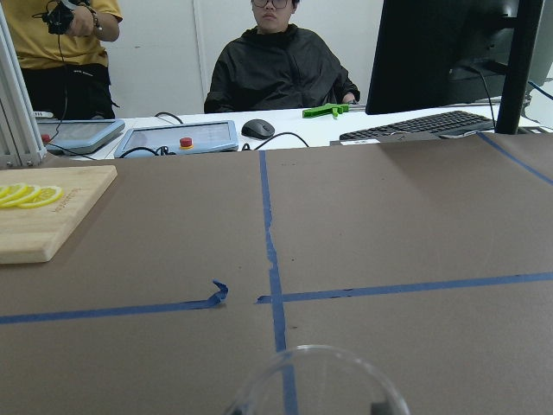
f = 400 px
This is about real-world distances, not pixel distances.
[request] Find the distance between the spot at pixel (416,358) and the spot at pixel (273,236). Reply in plain English.
[reply] The distance separating the spot at pixel (416,358) and the spot at pixel (273,236) is roughly 8.2 inches.
[request] Is the spot at pixel (273,236) nearer to the point the photo was taken from than the spot at pixel (416,358)?
[reply] no
[request] Of the two, the spot at pixel (111,376) and the spot at pixel (216,15), which one is farther back? Reply in plain English.
[reply] From the camera's viewpoint, the farther of the spot at pixel (111,376) and the spot at pixel (216,15) is the spot at pixel (216,15).
[request] How far apart, point to point, are the spot at pixel (70,211) and the spot at pixel (111,376)? Reply in plain English.
[reply] The real-world distance between the spot at pixel (70,211) and the spot at pixel (111,376) is approximately 10.4 inches.
[request] Straight-line distance, the spot at pixel (216,15) to the spot at pixel (40,402)? Reply in plain English.
[reply] The actual distance between the spot at pixel (216,15) and the spot at pixel (40,402) is close to 94.7 inches.
